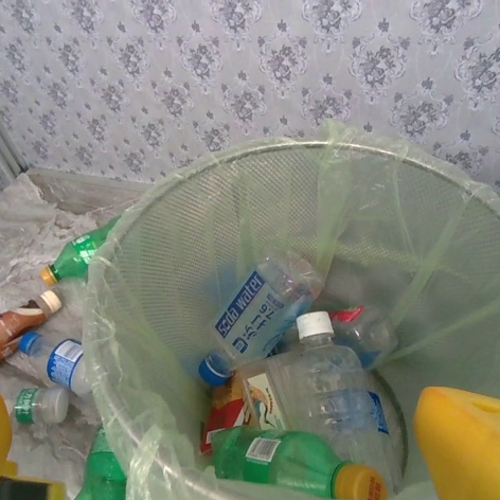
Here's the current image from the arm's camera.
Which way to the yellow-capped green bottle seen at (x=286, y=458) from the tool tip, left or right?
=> right
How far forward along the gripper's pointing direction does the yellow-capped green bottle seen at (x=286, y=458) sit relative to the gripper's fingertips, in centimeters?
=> about 13.2cm
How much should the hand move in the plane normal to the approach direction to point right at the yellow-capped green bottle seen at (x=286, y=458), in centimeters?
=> 5.5cm right; 18.2cm down
